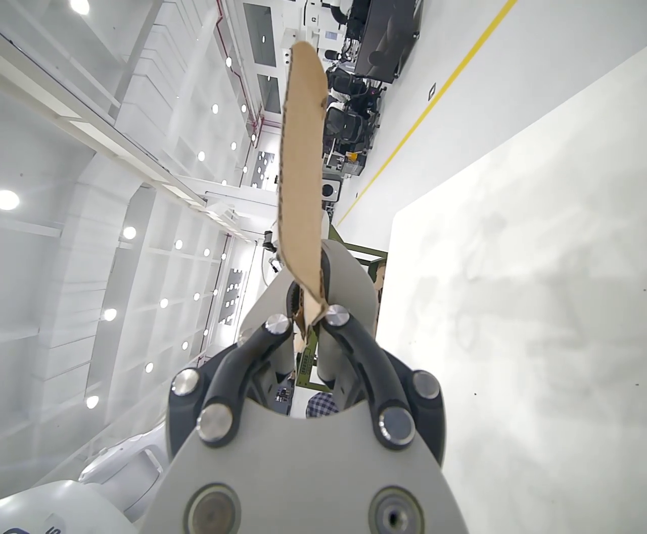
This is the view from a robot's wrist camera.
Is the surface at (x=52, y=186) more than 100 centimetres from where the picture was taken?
Yep

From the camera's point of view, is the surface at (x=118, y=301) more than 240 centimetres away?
Yep

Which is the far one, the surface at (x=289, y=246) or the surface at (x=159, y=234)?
The surface at (x=159, y=234)

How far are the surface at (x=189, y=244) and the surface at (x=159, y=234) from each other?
94 centimetres

